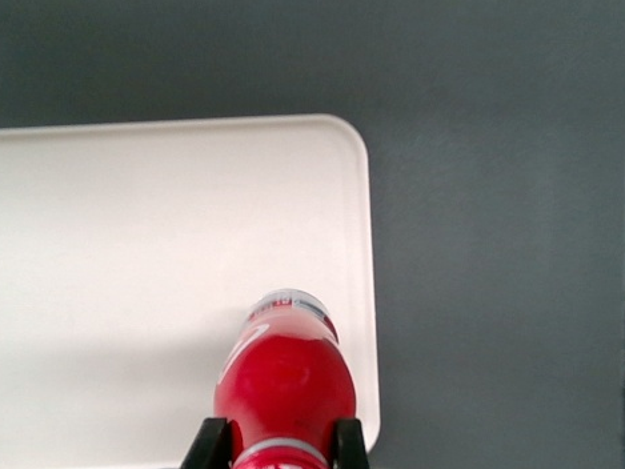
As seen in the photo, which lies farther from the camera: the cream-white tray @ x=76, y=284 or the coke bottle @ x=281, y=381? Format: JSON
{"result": "cream-white tray"}
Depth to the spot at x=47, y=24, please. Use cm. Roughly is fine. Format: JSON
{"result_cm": 39}
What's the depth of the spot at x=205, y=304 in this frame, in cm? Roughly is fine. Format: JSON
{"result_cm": 39}
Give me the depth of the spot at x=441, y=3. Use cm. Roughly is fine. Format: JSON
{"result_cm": 42}
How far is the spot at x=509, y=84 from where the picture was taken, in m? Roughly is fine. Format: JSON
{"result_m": 0.42}
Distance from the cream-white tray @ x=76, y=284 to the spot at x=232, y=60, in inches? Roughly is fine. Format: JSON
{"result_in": 8}
